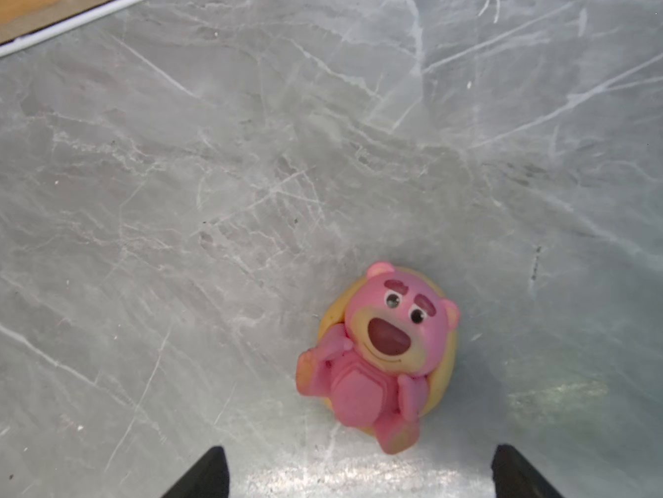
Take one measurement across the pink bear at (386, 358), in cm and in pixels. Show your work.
Actual span ≈ 5.1 cm
Opposite edges: (341, 422), (435, 292)
Apparent span = sqrt((435 - 341)^2 + (422 - 292)^2) = 160 px
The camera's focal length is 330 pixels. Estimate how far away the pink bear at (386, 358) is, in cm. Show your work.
Depth = focal length * actual span / apparent span = 330 * 5.1 / 160 = 10.5 cm
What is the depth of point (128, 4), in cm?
17.8
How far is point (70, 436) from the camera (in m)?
0.171
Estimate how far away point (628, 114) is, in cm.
13.1
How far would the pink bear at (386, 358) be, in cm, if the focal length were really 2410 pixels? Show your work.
Depth = focal length * actual span / apparent span = 2410 * 5.1 / 160 = 76.8 cm
